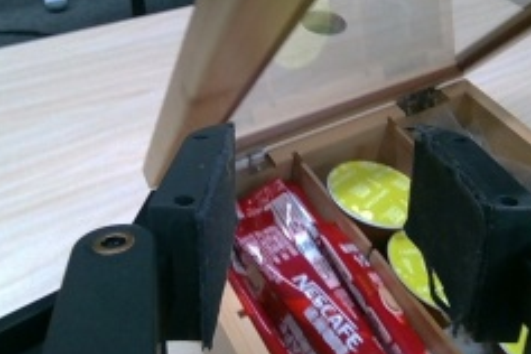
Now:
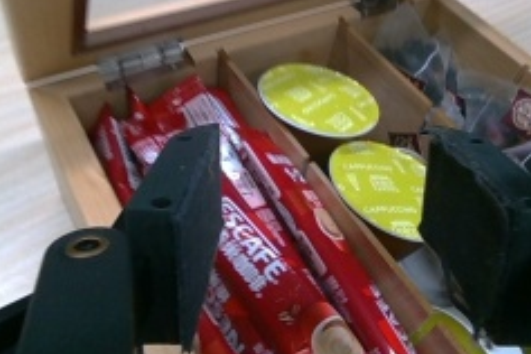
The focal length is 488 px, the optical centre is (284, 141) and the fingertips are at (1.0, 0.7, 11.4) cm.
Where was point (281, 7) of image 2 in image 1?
[341, 113]
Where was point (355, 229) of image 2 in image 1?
[410, 305]
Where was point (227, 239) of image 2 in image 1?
[317, 317]
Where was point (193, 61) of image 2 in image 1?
[274, 163]
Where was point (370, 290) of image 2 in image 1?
out of view
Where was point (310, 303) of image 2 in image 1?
out of view
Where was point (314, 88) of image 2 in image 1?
[372, 184]
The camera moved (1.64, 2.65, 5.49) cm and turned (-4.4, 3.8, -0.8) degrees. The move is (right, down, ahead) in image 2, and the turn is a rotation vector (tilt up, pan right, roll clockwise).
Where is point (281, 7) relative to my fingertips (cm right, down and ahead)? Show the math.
Same point in image 1: (341, 113)
Lens distortion: small
Corrected for the turn = (341, 113) rotated by (4.4, -3.8, 0.8) degrees = (309, 76)
Disparity in y = 76 - 7 = 69 px
Pixels from centre = 76 - 141 = -65 px
Depth = (focal length · move down - pixels from centre · move ahead) / disparity = (488 · 2.65 - (-65) · 5.49) / 69 = (1293.2 - (-356.85)) / 69 = 1650.05 / 69 = 23.9 cm
Right of the camera = (x - centre x) · depth / focal length = (281 - 284) · 23.9 / 488 = -0.1 cm
Down from the camera = (y - centre y) · depth / focal length = (7 - 141) · 23.9 / 488 = -6.6 cm
From the fingertips = (right, down, depth) - fingertips = (-0.1, -6.6, 23.9) - (1.0, 0.7, 11.4) = (-1.1, -7.3, 12.5) cm
Between the fingers? no
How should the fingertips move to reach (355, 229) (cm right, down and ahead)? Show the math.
Same point in image 1: (410, 305)
Lens distortion: small
Corrected for the turn = (410, 305) rotated by (4.4, -3.8, 0.8) degrees = (372, 264)
Disparity in y = 264 - 229 = 35 px
Pixels from centre = 264 - 141 = 123 px
Depth = (focal length · move down - pixels from centre · move ahead) / disparity = (488 · 2.65 - 123 · 5.49) / 35 = (1293.2 - 675.27) / 35 = 617.93 / 35 = 17.7 cm
Right of the camera = (x - centre x) · depth / focal length = (355 - 284) · 17.7 / 488 = 2.6 cm
Down from the camera = (y - centre y) · depth / focal length = (229 - 141) · 17.7 / 488 = 3.2 cm
From the fingertips = (right, down, depth) - fingertips = (2.6, 3.2, 17.7) - (1.0, 0.7, 11.4) = (1.6, 2.5, 6.3) cm
Between the fingers? no
